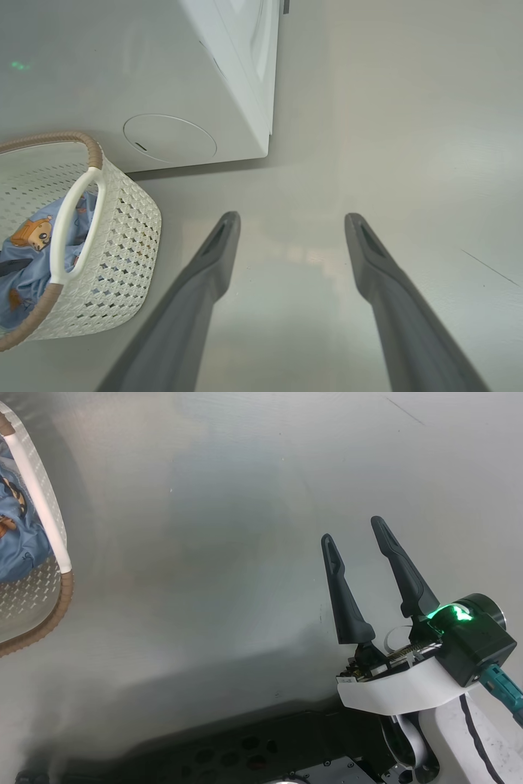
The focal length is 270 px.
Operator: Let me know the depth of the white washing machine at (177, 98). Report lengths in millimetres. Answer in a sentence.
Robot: Measured from the camera, the white washing machine at (177, 98) is 298 mm away.
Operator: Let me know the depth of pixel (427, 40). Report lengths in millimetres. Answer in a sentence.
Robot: Measured from the camera, pixel (427, 40) is 457 mm away.
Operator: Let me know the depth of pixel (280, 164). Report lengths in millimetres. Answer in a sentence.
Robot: Measured from the camera, pixel (280, 164) is 421 mm away.
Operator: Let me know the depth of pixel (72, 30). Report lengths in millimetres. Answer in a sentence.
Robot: Measured from the camera, pixel (72, 30) is 234 mm away.
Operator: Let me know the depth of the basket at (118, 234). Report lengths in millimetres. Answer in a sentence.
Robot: Measured from the camera, the basket at (118, 234) is 311 mm away.
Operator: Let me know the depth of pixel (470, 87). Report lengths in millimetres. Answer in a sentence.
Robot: Measured from the camera, pixel (470, 87) is 390 mm away.
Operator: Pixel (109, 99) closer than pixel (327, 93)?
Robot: Yes
